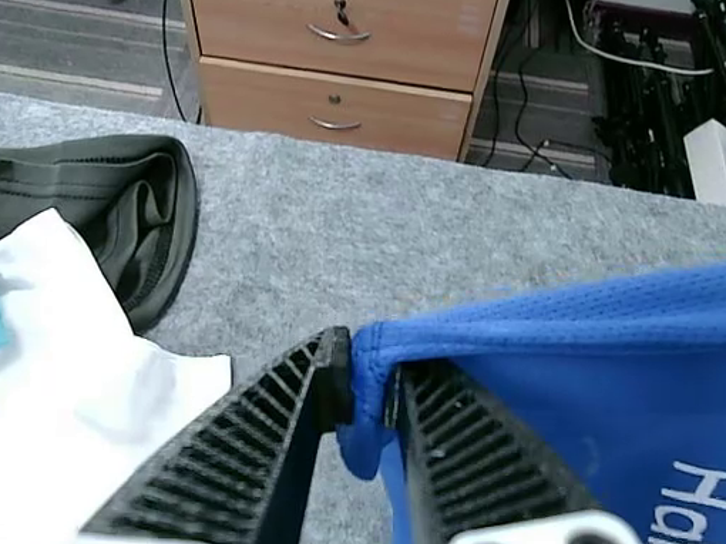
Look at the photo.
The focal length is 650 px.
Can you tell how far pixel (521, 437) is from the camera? approximately 3.8 inches
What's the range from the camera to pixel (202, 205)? approximately 15.7 inches
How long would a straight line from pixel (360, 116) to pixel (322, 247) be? approximately 26.9 inches
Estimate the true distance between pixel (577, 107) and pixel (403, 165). approximately 41.8 inches
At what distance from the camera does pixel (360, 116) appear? approximately 40.3 inches
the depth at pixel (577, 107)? approximately 53.0 inches
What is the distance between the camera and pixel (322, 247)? approximately 15.1 inches
